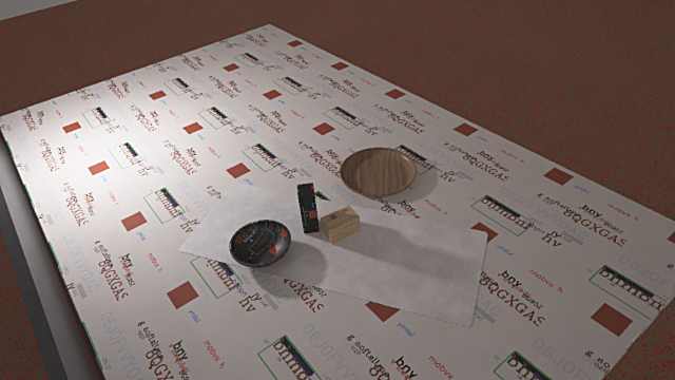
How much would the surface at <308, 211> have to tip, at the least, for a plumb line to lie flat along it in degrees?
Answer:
0 degrees
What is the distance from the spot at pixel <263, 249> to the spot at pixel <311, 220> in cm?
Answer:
12 cm
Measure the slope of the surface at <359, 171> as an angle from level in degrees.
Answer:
0 degrees
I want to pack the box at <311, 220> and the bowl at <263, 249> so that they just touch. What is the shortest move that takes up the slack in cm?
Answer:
3 cm
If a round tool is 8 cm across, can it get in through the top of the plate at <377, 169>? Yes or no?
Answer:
yes
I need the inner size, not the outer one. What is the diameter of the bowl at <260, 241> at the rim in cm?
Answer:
12 cm
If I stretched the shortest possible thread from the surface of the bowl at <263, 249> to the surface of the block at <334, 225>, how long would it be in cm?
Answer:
7 cm
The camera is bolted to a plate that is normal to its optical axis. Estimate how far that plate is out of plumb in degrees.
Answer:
40 degrees
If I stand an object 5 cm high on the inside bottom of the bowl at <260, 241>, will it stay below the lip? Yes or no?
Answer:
no
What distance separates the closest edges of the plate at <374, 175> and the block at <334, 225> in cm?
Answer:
7 cm
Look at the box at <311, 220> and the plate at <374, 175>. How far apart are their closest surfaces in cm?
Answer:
11 cm
